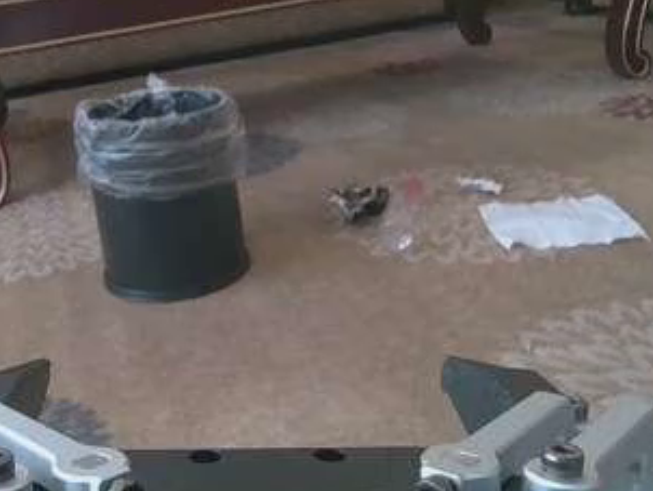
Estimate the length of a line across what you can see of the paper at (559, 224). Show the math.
Real size ≈ 21.4 cm
Edge pixels: (486, 229), (635, 219)
Apparent size = √((635 - 486)² + (229 - 219)²) = 149 px
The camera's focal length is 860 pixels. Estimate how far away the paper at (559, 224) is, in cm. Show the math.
Depth = focal length · real size / apparent size = 860 · 21.4 / 149 = 123.5 cm
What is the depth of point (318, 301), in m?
1.149
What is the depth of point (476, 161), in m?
1.621
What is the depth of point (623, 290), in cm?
106.7
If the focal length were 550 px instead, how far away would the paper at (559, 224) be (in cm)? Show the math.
Depth = focal length · real size / apparent size = 550 · 21.4 / 149 = 79.0 cm
